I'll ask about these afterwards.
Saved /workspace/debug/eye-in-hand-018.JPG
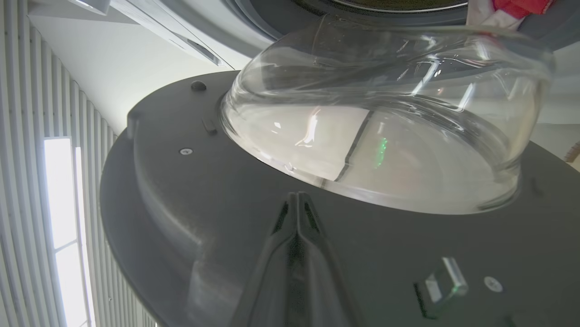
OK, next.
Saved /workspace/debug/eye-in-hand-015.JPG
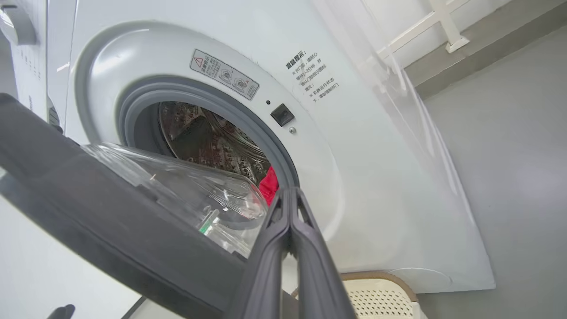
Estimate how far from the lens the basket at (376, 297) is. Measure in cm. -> 39.2 cm or so.
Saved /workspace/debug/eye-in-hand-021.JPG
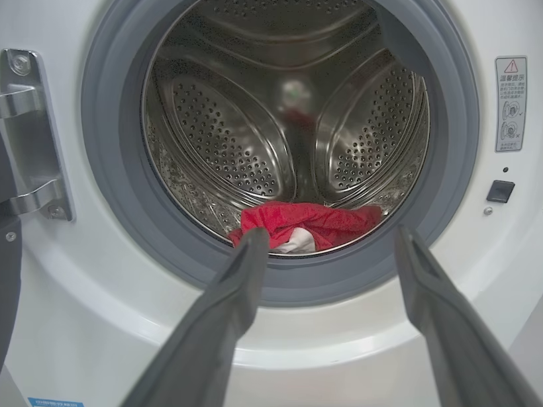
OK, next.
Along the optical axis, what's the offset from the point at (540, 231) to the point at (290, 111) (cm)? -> Estimated 33.0 cm.
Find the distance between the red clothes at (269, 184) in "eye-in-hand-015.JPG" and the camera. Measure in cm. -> Somewhere near 42.8 cm.
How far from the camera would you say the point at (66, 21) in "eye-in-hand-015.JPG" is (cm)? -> It's 23.4 cm away.
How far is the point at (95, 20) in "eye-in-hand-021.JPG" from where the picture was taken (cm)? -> It's roughly 23.0 cm from the lens.
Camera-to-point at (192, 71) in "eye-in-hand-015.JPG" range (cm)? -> I'd estimate 24.7 cm.
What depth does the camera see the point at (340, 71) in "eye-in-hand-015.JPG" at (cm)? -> Approximately 18.5 cm.
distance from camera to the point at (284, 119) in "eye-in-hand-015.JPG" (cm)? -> 25.4 cm, roughly.
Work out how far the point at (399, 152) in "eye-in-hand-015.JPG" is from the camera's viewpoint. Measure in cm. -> About 21.7 cm from the camera.
